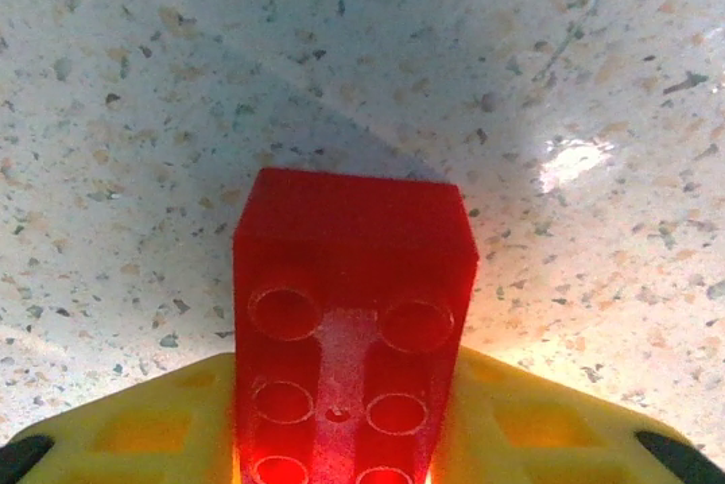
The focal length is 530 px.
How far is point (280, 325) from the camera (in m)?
0.07
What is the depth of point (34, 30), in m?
0.08
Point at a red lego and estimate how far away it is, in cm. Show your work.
Pixel: (353, 268)
Edges: (236, 335), (460, 335)
Size in the image = 460 − 236 = 224 px
Actual size ≈ 3.1 cm
Distance = focal length × actual size / size in the image = 530 × 3.1 / 224 = 7.3 cm
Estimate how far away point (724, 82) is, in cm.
7.2
